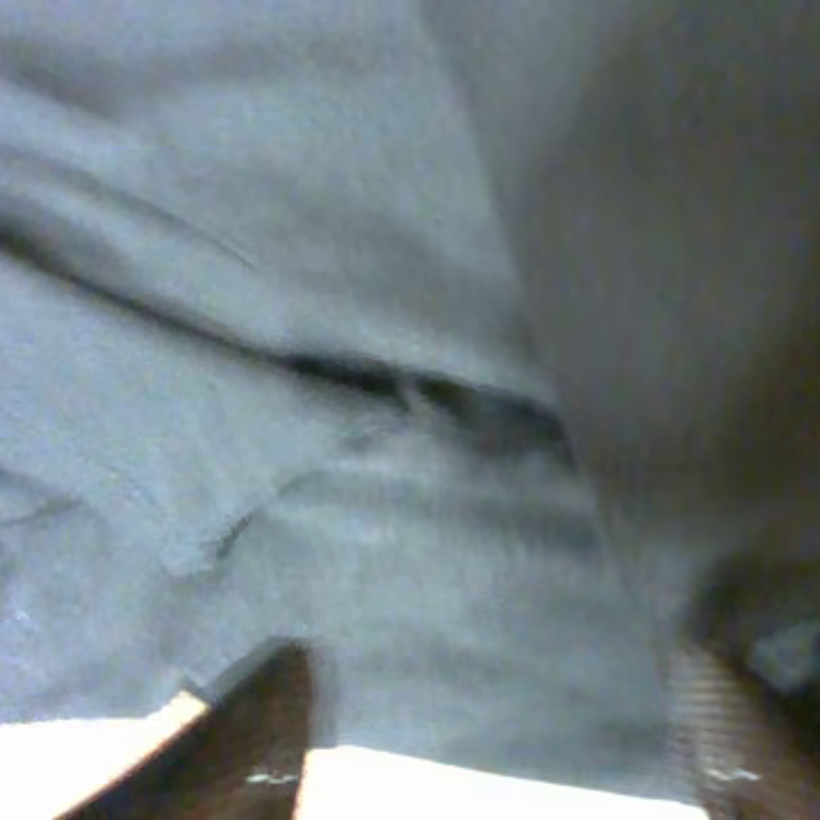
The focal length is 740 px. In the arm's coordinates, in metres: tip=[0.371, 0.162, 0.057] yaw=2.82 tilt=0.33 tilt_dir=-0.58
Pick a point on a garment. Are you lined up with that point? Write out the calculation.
Garment: pixel (231, 258)
Where the gripper would land: (593, 493)
Gap right in the picture ≈ -0.074 m
Gap up in the picture ≈ 0.043 m
Picture right, in the arm's axes = (cos(yaw), sin(yaw)) = (cos(2.82), sin(2.82)) = (-0.949, 0.316)
Picture up, in the arm's axes = (-sin(yaw), cos(yaw)) = (-0.316, -0.949)
Move = gap right × picture right + gap up × picture up = -0.074 × (-0.949, 0.316) + 0.043 × (-0.316, -0.949) = (0.057, -0.064) m
New position = tip + move = (0.371, 0.162) + (0.057, -0.064) = (0.428, 0.098) m
Length of the move = √(0.057² + (-0.064)²) = 0.086 m
Lined up (within 0.02 m)? 0.086 ≥ 0.02, so no
